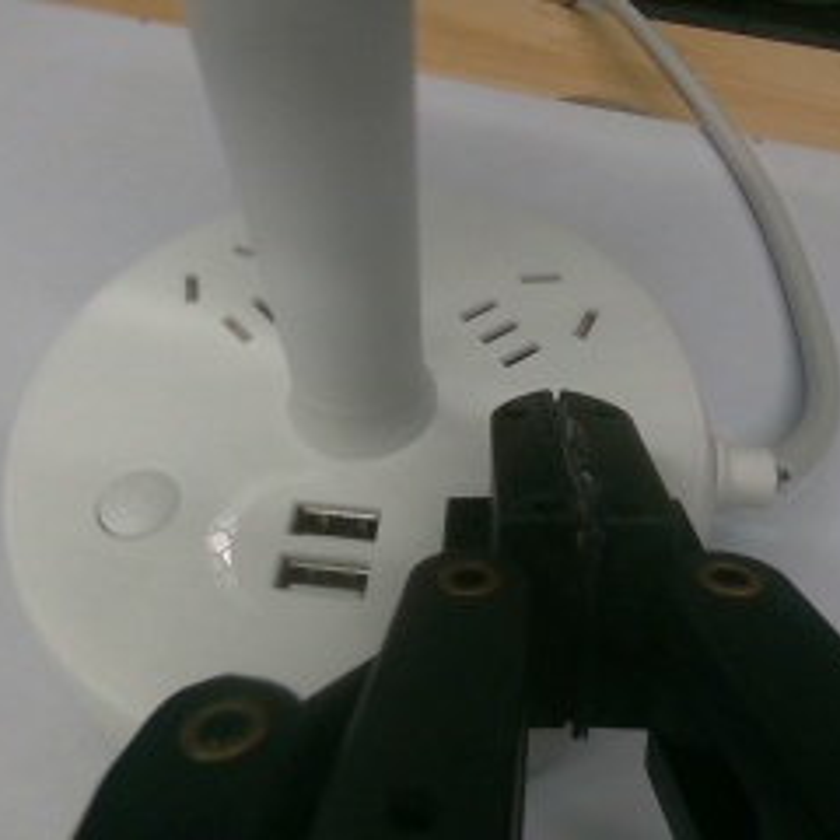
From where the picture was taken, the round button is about 11.6 cm away.
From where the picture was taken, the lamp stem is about 8.5 cm away.
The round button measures 1.3 cm across.
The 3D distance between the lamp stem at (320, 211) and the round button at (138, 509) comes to 5.9 cm.
